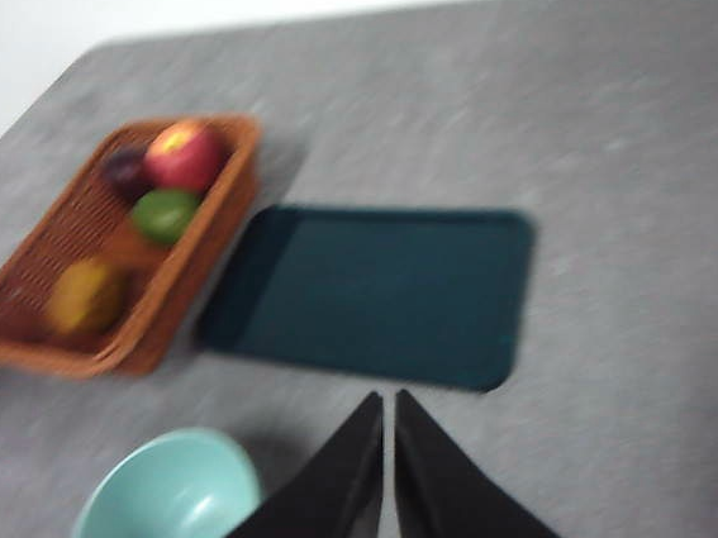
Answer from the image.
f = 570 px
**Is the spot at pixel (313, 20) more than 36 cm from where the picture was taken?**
yes

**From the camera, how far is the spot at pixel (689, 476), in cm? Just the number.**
30.8

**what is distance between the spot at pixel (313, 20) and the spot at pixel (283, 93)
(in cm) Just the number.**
15.7

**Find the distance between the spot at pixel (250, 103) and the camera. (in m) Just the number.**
0.697

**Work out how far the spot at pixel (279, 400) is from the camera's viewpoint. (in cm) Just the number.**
42.5

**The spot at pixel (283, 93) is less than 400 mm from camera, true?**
no

